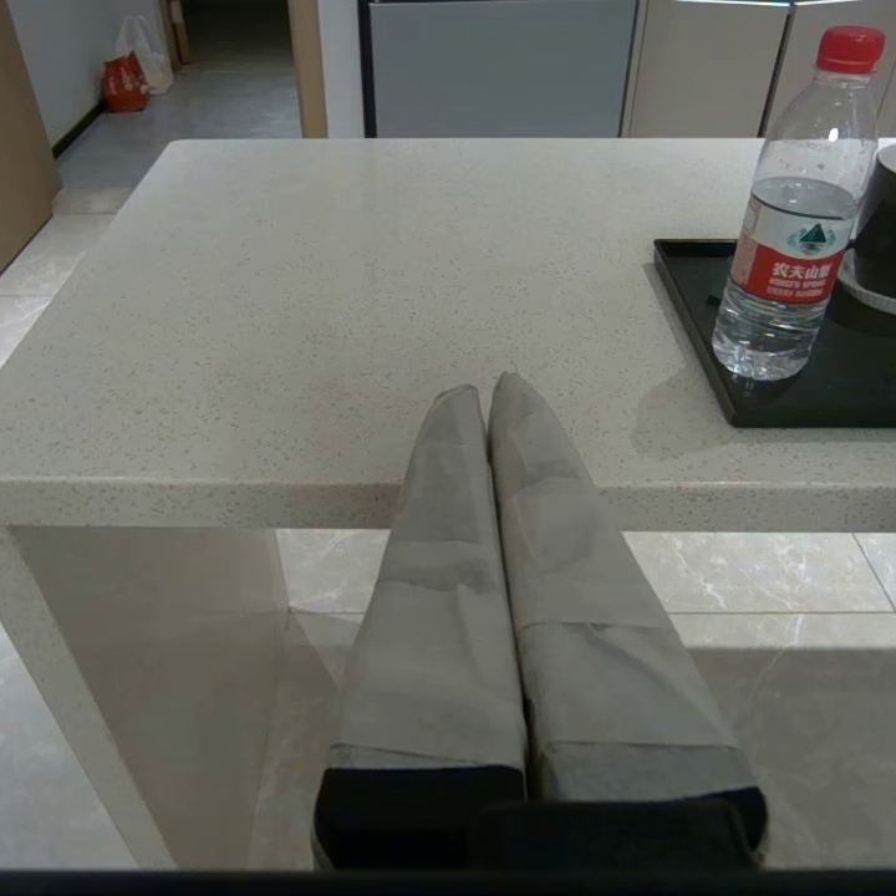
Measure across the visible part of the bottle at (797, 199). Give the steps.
Physical span ≈ 6.0 cm
Endpoints: (752, 187), (855, 216)
Span in the image = √((855 - 752)² + (216 - 187)²) = 107 px
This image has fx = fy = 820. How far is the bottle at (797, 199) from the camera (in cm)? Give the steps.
Distance = focal length × physical span / span in the image = 820 × 6.0 / 107 = 46.0 cm
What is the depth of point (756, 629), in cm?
145.1
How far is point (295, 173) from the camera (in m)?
0.869
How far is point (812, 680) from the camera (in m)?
1.374
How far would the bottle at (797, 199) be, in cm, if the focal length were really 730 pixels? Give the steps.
Distance = focal length × physical span / span in the image = 730 × 6.0 / 107 = 40.9 cm
